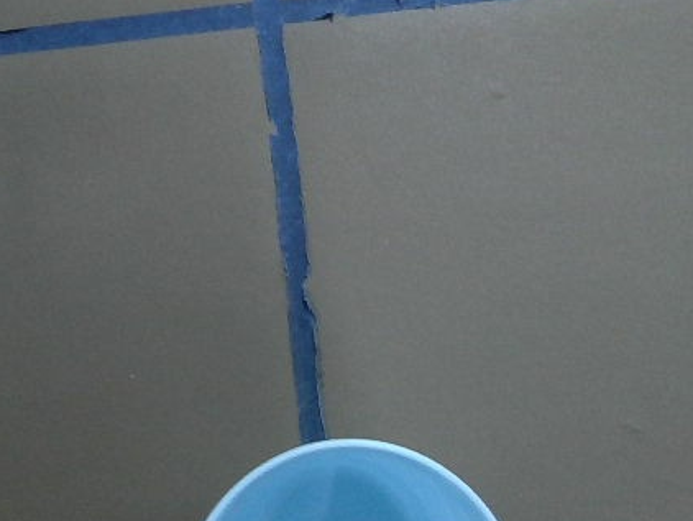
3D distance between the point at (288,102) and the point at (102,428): 13.0 cm
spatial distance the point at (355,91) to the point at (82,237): 11.0 cm
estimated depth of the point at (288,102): 27.3 cm
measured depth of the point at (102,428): 24.9 cm
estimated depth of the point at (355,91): 27.5 cm
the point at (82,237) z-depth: 26.0 cm
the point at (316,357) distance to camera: 25.7 cm
